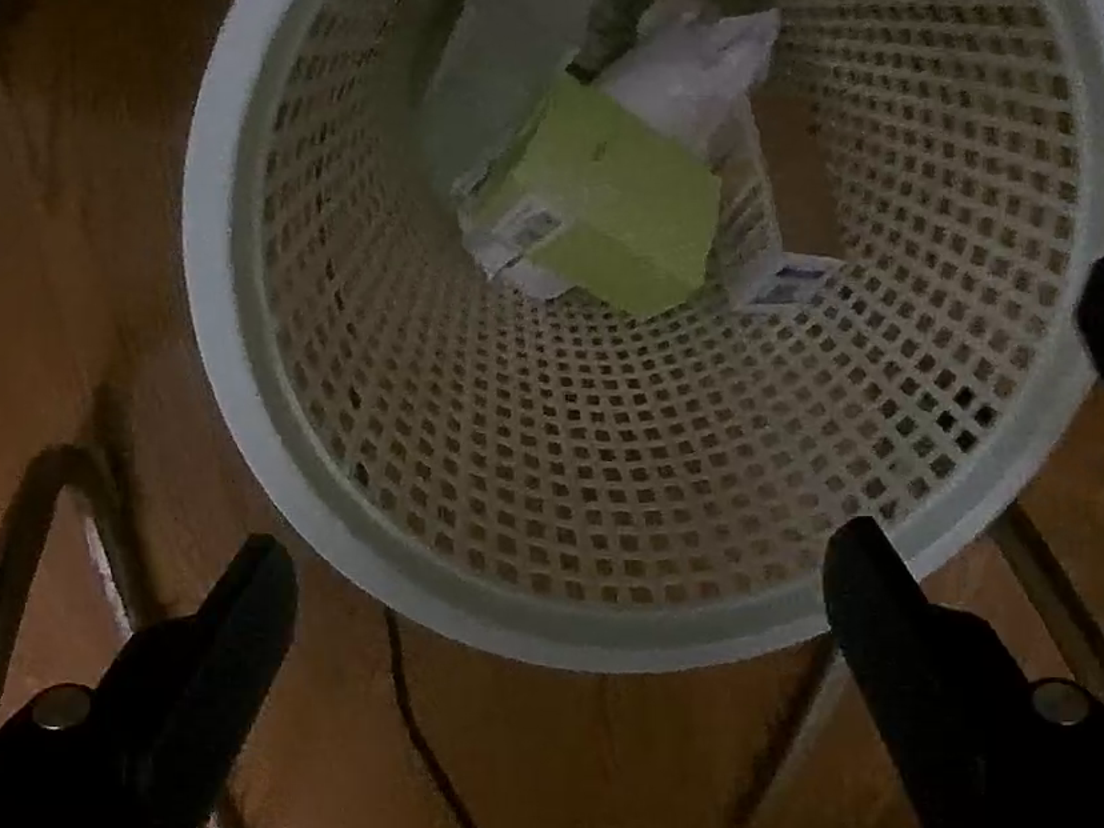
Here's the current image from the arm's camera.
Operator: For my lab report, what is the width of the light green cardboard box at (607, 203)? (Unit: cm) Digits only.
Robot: 8.4
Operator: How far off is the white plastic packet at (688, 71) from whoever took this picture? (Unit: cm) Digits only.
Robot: 32.1
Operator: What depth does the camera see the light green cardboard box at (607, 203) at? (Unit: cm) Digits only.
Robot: 29.0
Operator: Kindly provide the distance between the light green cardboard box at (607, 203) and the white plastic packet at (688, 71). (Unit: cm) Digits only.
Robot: 7.7
